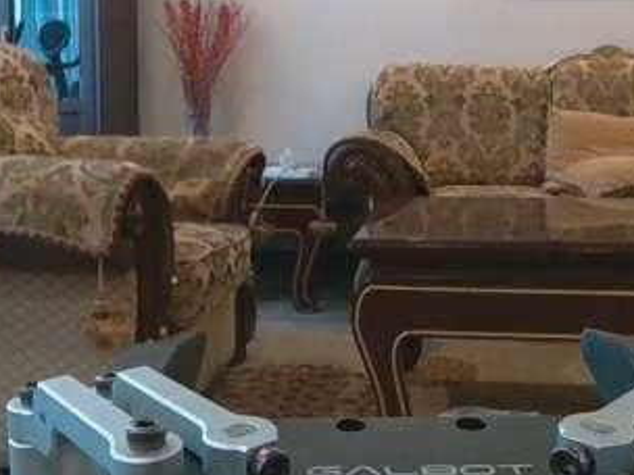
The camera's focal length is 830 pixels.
Prompt: 5 ft — is the point at (551, 90) closer than that to the camera?
[A] No
[B] Yes
Response: [A] No

Prompt: Find the depth of the point at (430, 305).
[A] 3.4 ft
[B] 5.6 ft
Response: [B] 5.6 ft

Prompt: Depth of the point at (290, 190) from the viewer?
[A] 10.1 ft
[B] 7.0 ft
Response: [A] 10.1 ft

Prompt: which is deeper the point at (482, 180) or the point at (593, 267)
[A] the point at (482, 180)
[B] the point at (593, 267)
Response: [A] the point at (482, 180)

Prompt: depth of the point at (386, 257)
[A] 5.5 ft
[B] 2.5 ft
Response: [A] 5.5 ft

Prompt: Estimate the distance from the camera to the point at (474, 209).
[A] 7.2 ft
[B] 5.0 ft
[C] 10.3 ft
[D] 14.7 ft
Response: [A] 7.2 ft

Prompt: Can you measure the point at (474, 209) to the point at (551, 90)?
[A] 8.5 ft
[B] 5.0 ft
Response: [B] 5.0 ft

